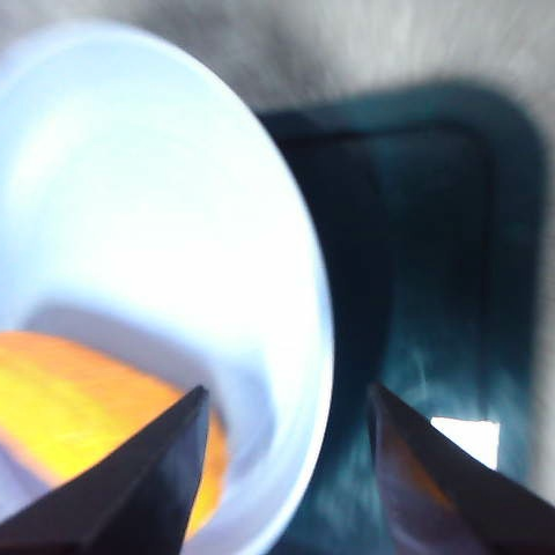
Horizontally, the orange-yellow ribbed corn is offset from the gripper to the left.
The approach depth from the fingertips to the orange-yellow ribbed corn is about 6.1cm.
